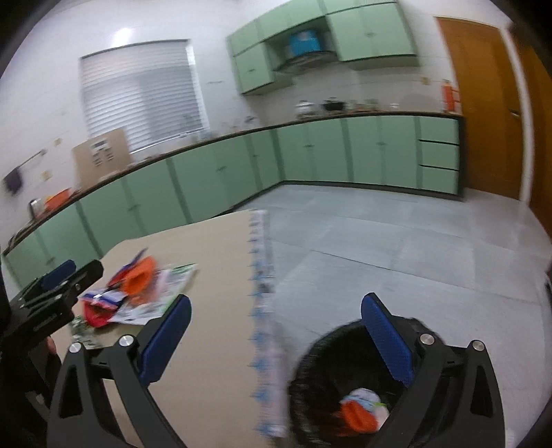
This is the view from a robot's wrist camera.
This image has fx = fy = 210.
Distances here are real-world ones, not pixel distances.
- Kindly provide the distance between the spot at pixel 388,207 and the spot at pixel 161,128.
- My estimate is 2.42 metres.
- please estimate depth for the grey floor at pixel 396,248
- Looks like 1.09 metres.
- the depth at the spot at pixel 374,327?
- I'd estimate 0.09 metres.
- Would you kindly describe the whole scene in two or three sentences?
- This is a kitchen with light green cabinets, a long dark-edged countertop along the walls, a window with a closed blind and a grey floor. On the left, a light-coloured table holds a group of items in colours such as orange, red, white and green, and to its right is an open round black container with something orange and white inside. Black gripper parts are visible at the left edge and along the bottom of the view.
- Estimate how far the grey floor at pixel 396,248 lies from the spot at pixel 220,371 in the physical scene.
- Roughly 1.18 metres.
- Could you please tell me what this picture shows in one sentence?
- The picture shows a kitchen with pale green cabinets, where black gripper parts reach in over a light-coloured table with some colourful items on it and a round black container stands nearby.
